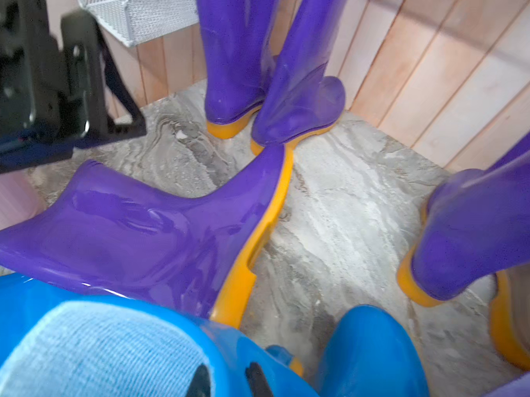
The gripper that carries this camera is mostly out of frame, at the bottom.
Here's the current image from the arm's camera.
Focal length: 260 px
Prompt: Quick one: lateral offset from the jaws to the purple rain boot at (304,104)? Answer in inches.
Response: right 4.2

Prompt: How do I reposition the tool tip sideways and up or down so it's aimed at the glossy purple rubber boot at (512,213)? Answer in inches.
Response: right 9.2, up 0.1

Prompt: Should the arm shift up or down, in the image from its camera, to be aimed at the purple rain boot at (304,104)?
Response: up

